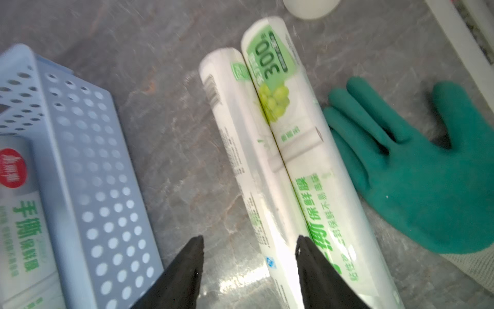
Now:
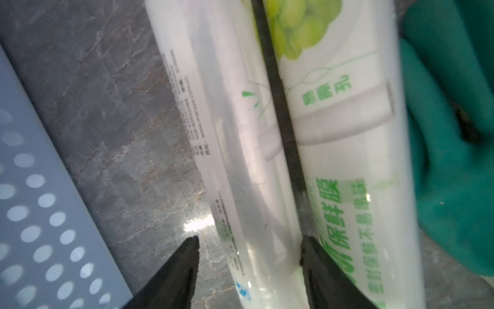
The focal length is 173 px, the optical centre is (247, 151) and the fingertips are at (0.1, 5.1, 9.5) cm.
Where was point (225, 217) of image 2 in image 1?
[255, 208]
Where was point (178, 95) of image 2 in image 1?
[228, 146]
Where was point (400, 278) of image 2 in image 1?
[351, 232]
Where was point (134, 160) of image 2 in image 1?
[186, 189]
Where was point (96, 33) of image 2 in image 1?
[173, 119]
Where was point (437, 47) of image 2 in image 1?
[346, 110]
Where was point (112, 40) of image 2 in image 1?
[181, 121]
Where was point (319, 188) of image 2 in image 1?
[297, 184]
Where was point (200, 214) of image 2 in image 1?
[228, 225]
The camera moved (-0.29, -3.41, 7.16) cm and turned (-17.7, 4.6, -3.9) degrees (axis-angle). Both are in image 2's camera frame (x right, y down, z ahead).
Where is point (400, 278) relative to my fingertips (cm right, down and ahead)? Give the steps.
Same point in image 1: (351, 232)
Lens distortion: small
Without the rotation = (351, 232) rotated by (17.7, -4.6, 3.9) degrees = (321, 177)
Disparity in y = 177 - 278 = -101 px
Pixels from centre = 177 - 151 = 26 px
Depth = (focal length × move down - pixels from centre × move ahead) / disparity = (173 × (-3.41) - 26 × 7.16) / (-101) = (-589.93 - 186.16) / (-101) = -776.09 / (-101) = 7.7 cm
Right of the camera ≈ 6.8 cm
Down from the camera ≈ 5.3 cm
From the fingertips = (right, down, depth) - fingertips = (6.8, 5.3, 7.7) - (0.1, 5.1, 9.5) = (6.7, 0.2, -1.8) cm
Between the fingers? no
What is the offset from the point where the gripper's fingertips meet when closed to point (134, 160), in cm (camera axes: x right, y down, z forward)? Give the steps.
Same point in image 1: (186, 189)
Lens distortion: small
Without the rotation = (186, 189) rotated by (17.7, -4.6, 3.9) degrees = (170, 130)
Disparity in x = 170 - 134 = 36 px
Pixels from centre = 170 - 247 = -77 px
Depth = (focal length × move right - pixels from centre × move ahead) / disparity = (173 × (-0.29) - (-77) × 7.16) / 36 = (-50.17 - (-551.32)) / 36 = 501.15 / 36 = 13.9 cm
Right of the camera = (x - centre x) × depth / focal length = (134 - 247) × 13.9 / 173 = -9.1 cm
Down from the camera = (y - centre y) × depth / focal length = (160 - 151) × 13.9 / 173 = 0.7 cm
From the fingertips = (right, down, depth) - fingertips = (-9.1, 0.7, 13.9) - (0.1, 5.1, 9.5) = (-9.2, -4.4, 4.4) cm
Between the fingers? no
